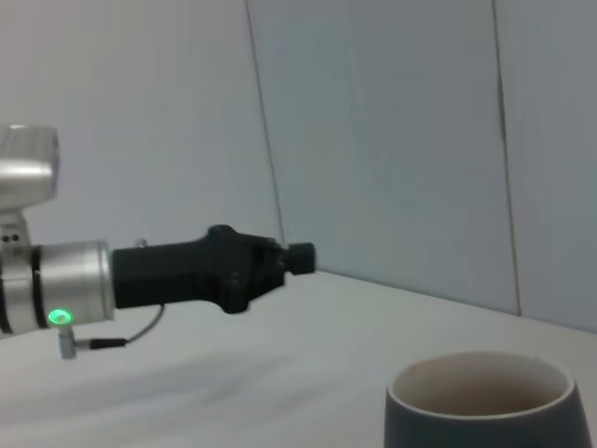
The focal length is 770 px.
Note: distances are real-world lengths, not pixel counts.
**Question:** How long would a straight line from the point at column 19, row 76 to the point at column 163, row 231 be?
**Answer:** About 246 millimeters, straight-line.

**Question:** Based on this photo, what's the distance between the point at column 64, row 368 and the point at column 169, row 307?
**Answer:** Just about 187 millimeters.

**Question:** What's nearer the camera in this picture, the point at column 113, row 351 or the point at column 169, row 307?
**Answer:** The point at column 113, row 351 sits closer.

**Question:** How far does the point at column 400, row 190 lie from the point of view of this shot?
**Answer:** The point at column 400, row 190 sits about 804 millimeters away.

**Question:** How far apart, point to point, are the point at column 113, row 351 and the point at column 431, row 154?
**Answer:** It comes to 362 millimeters.

